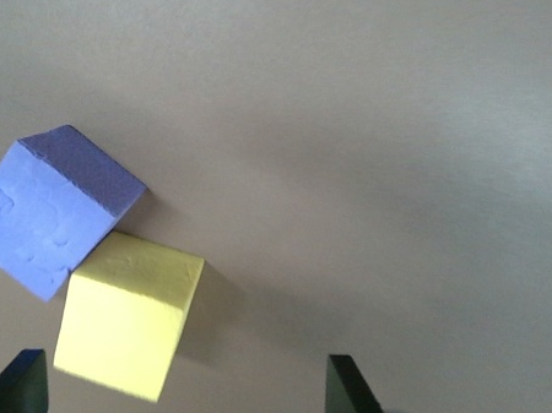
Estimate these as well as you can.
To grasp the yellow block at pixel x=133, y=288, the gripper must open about 60 millimeters.
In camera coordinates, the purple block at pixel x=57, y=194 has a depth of 225 millimeters.
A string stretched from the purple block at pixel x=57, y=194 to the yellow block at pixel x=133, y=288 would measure 59 millimeters.
